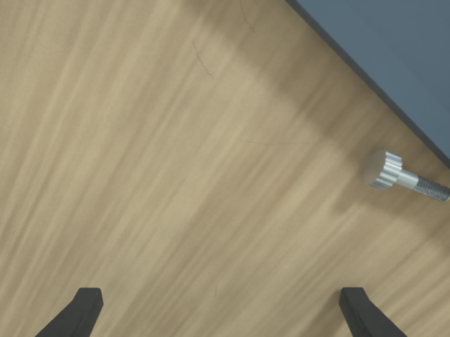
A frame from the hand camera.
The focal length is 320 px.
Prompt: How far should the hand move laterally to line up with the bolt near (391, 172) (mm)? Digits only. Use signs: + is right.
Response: +50

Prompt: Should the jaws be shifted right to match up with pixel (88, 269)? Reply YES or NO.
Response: NO

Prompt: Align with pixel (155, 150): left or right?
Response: left

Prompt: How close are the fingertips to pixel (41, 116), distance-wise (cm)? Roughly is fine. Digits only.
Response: 9

